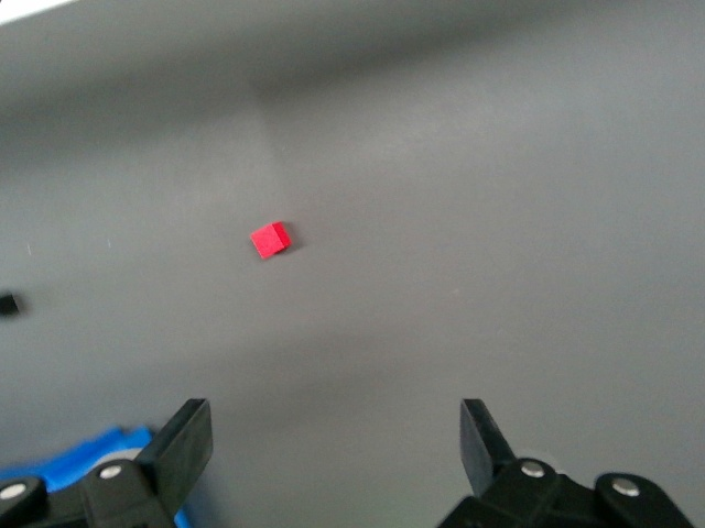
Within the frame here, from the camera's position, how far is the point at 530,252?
0.585m

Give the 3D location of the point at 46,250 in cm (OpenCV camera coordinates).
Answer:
(-45.6, -2.3, 62.4)

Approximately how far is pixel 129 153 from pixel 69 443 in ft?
1.531

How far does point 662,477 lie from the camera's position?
617mm

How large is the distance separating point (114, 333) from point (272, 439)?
0.288 meters

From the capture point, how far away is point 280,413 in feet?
2.100

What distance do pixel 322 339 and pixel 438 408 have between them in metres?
0.200

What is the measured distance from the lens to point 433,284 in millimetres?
599

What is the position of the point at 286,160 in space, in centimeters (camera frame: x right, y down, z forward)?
(-9.4, -14.5, 58.5)

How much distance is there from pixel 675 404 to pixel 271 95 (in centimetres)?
71.5

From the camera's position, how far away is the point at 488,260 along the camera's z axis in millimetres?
590

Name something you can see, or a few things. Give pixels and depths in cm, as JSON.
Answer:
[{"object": "red cube", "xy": [270, 238], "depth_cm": 57.5}, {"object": "black cube", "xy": [7, 305], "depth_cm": 63.7}, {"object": "empty blue bin", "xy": [77, 463], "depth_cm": 59.7}]

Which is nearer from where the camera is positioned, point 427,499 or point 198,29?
point 198,29

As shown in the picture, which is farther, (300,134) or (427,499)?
(427,499)

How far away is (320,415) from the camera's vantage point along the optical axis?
63.7 cm

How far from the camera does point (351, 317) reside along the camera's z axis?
24.13 inches

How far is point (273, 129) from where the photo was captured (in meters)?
0.579
